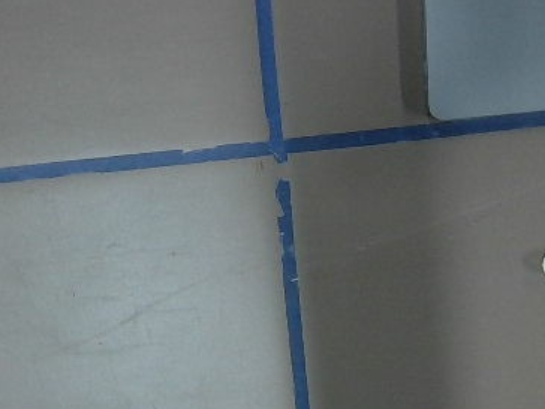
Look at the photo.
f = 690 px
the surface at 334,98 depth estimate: 46.1 centimeters
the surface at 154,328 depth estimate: 47.8 centimeters
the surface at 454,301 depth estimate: 48.2 centimeters
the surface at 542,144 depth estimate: 46.9 centimeters
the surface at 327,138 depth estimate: 46.4 centimeters
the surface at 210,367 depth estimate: 48.3 centimeters
